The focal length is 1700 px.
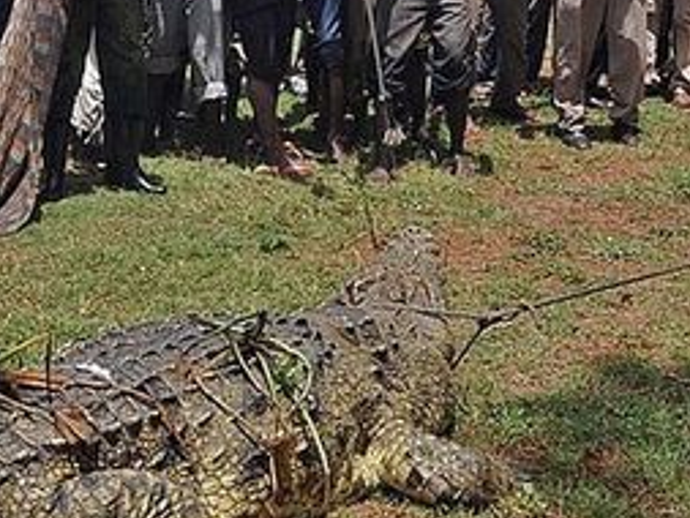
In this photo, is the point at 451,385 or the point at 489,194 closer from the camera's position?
the point at 451,385

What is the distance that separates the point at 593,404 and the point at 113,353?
193 cm

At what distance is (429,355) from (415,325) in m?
0.17

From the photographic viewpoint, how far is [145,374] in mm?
4936

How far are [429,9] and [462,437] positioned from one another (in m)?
3.95

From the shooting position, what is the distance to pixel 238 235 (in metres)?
8.11

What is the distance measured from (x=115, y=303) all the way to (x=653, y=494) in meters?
2.59

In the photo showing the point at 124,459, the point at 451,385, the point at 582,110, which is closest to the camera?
the point at 124,459

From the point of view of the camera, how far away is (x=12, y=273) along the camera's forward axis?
737 centimetres

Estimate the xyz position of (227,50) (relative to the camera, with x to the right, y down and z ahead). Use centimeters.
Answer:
(-67, -119, 967)

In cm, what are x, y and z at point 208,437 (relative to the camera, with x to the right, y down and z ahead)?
(-39, 52, 488)

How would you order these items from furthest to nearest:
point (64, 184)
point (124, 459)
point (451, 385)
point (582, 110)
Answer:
point (582, 110) > point (64, 184) > point (451, 385) > point (124, 459)

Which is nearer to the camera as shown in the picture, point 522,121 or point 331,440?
point 331,440

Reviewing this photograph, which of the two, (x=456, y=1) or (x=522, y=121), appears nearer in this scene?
(x=456, y=1)

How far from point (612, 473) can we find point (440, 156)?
4360 mm

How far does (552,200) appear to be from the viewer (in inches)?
361

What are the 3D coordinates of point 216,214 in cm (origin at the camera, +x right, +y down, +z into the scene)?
(-64, -23, 847)

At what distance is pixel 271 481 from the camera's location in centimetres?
499

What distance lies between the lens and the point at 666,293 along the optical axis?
7511mm

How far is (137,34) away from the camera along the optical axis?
8633 mm

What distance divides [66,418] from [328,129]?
5381 mm

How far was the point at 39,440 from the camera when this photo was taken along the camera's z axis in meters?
4.52

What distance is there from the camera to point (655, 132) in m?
10.8
